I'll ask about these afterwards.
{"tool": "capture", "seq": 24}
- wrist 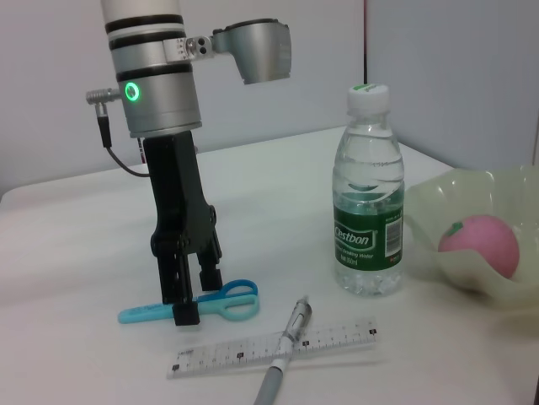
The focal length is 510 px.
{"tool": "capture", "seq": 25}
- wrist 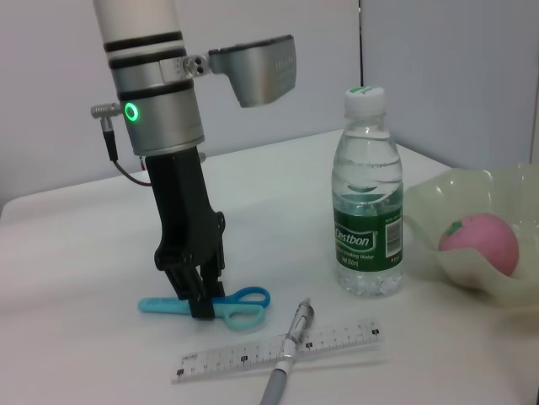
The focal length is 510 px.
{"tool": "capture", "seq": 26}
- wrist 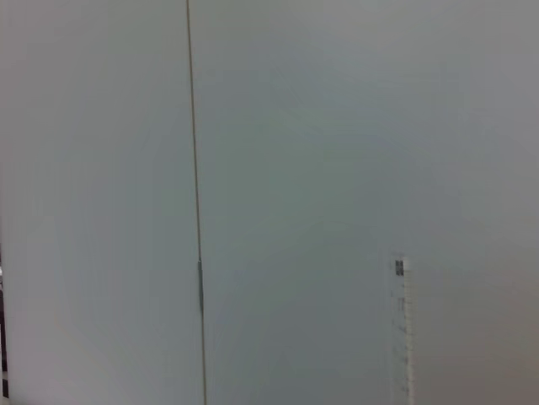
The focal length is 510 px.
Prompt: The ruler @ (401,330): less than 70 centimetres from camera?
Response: Yes.

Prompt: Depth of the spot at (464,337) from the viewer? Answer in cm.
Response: 34.9 centimetres.

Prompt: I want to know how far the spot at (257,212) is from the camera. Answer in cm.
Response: 45.6 centimetres.

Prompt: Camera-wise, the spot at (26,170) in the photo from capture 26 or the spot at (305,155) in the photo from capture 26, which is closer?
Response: The spot at (305,155) in the photo from capture 26.

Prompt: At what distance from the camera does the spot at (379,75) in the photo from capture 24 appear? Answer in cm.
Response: 87.7 centimetres.

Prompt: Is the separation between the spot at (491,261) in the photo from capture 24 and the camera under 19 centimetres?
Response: No.

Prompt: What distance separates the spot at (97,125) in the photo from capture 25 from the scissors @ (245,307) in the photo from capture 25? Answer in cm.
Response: 46.3 centimetres.

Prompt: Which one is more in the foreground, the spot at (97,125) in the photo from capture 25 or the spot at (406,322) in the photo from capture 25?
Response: The spot at (406,322) in the photo from capture 25.

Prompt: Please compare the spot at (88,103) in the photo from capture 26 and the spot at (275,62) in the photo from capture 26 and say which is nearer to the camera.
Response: The spot at (275,62) in the photo from capture 26.

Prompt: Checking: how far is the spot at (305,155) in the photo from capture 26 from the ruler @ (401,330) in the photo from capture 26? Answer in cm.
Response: 15.7 centimetres.

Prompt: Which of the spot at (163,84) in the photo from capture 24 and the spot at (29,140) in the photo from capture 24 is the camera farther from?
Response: The spot at (29,140) in the photo from capture 24.

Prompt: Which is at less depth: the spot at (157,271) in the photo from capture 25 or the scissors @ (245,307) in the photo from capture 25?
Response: The scissors @ (245,307) in the photo from capture 25.

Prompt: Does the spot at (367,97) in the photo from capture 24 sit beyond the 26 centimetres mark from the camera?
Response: Yes.

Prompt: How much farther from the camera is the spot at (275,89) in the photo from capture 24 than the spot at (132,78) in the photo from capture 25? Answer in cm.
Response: 51.3 centimetres.

